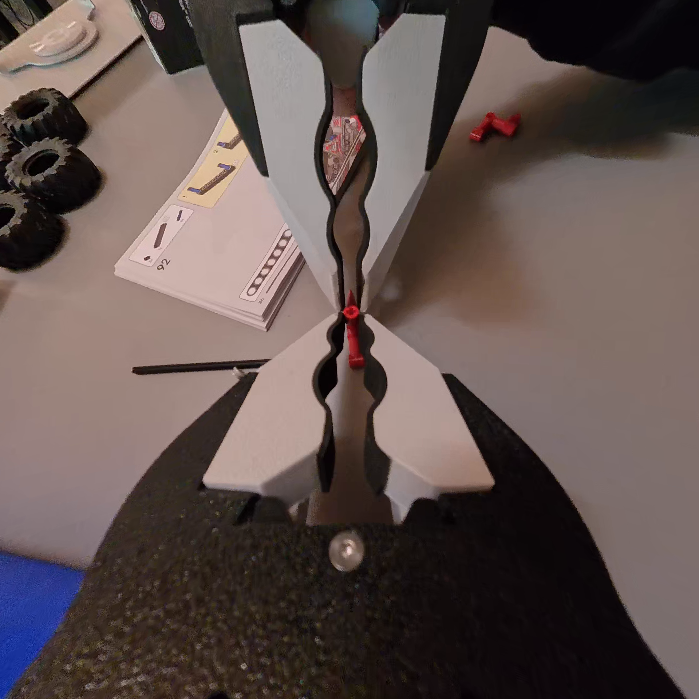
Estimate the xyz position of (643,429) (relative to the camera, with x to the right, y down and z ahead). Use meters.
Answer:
(0.138, 0.038, 0.138)

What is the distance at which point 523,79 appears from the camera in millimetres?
235

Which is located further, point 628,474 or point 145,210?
point 145,210

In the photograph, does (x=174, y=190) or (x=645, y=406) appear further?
(x=174, y=190)

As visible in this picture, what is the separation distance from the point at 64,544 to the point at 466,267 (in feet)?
0.861

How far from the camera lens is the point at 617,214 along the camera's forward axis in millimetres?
181

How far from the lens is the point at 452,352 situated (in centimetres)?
16.1

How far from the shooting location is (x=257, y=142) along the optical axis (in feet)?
0.344

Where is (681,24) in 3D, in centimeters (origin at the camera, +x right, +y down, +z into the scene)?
(16.1, -15.7, 14.2)

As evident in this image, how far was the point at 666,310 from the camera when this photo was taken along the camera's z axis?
15.6 centimetres

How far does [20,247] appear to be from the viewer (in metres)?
0.205

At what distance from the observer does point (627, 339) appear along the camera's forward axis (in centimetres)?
15.3

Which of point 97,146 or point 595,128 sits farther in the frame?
point 97,146

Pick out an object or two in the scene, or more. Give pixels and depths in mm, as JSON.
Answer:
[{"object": "grey table", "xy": [529, 340], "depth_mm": 159}]

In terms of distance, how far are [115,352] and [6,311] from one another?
10.1 cm

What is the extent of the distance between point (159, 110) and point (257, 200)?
17.0 centimetres

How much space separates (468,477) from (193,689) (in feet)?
0.186

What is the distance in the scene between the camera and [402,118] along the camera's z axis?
0.333 feet
